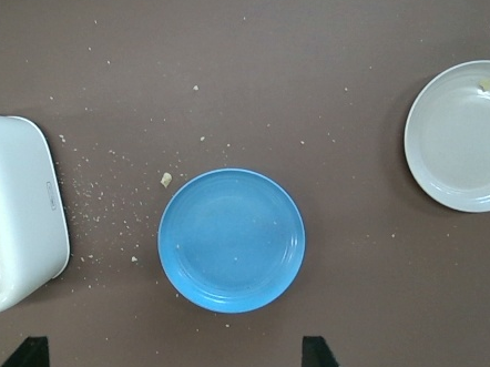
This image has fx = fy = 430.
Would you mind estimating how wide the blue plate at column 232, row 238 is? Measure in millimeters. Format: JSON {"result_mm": 198}
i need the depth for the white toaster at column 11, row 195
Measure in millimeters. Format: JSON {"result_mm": 460}
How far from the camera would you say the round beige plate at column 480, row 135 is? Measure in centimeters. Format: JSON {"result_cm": 56.4}
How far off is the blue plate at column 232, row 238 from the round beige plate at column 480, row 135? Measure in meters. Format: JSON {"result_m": 0.357}
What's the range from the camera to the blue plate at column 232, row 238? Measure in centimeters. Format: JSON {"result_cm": 59.4}
